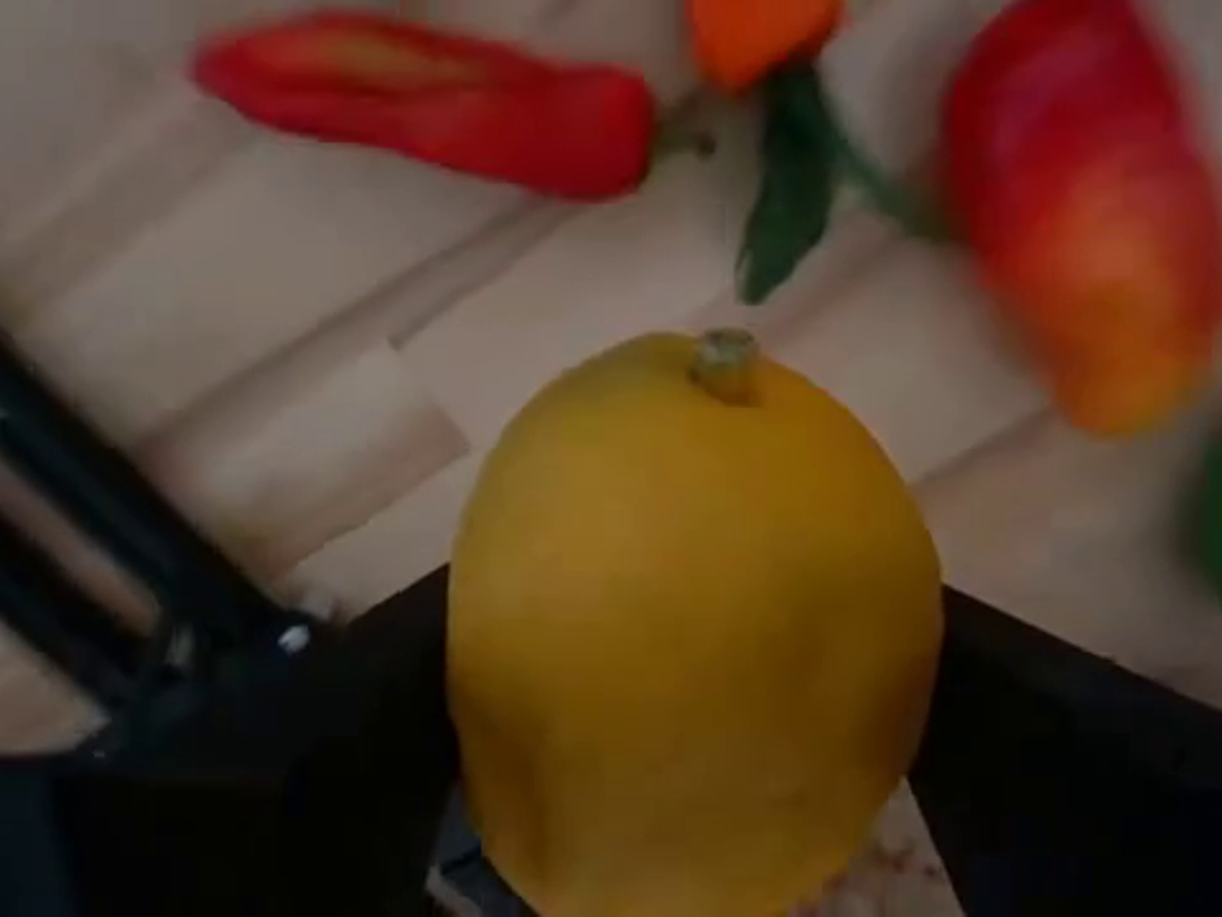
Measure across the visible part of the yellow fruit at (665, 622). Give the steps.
Physical size ~ 5.2 cm
Edges: (446, 622), (943, 622)
Size in pixels = 943 - 446 = 497 px
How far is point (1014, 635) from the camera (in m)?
0.08
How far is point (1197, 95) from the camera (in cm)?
23.3
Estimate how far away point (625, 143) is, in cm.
21.4
